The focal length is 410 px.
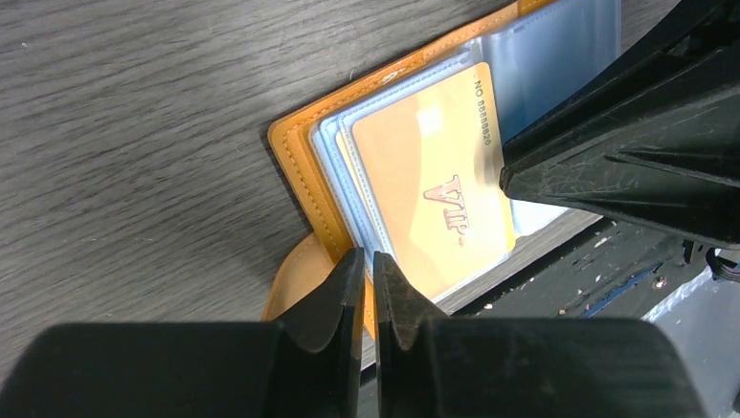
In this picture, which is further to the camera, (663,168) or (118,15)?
(663,168)

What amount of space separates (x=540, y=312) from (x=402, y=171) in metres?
0.153

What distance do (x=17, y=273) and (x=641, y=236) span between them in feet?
1.033

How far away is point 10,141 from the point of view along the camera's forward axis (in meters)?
0.098

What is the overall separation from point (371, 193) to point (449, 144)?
1.32 inches

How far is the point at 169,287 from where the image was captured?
13.0 centimetres

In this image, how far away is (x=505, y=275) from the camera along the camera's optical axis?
21.3 centimetres

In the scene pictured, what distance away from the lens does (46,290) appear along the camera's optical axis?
113 mm

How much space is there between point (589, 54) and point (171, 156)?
162mm

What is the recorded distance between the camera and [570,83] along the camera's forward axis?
0.550ft

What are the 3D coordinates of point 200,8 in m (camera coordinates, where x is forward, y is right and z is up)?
(0.106, -0.044, 0.052)

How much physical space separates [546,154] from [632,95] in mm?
34

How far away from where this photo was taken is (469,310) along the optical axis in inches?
8.28

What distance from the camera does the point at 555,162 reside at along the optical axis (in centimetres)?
14.0

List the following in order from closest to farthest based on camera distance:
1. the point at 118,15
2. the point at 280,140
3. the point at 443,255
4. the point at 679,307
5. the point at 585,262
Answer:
1. the point at 118,15
2. the point at 280,140
3. the point at 443,255
4. the point at 585,262
5. the point at 679,307

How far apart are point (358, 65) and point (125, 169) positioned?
7.5cm

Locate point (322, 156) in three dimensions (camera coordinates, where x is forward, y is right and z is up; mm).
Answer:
(128, -15, 16)

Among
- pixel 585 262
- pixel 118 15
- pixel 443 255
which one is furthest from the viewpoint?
pixel 585 262

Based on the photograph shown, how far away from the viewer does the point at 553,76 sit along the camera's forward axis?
0.162 meters

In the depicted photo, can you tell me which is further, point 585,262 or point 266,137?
point 585,262

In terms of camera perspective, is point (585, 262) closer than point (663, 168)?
No

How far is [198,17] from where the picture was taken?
4.21 inches

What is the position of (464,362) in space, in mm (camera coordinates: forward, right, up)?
(33, 8, -12)
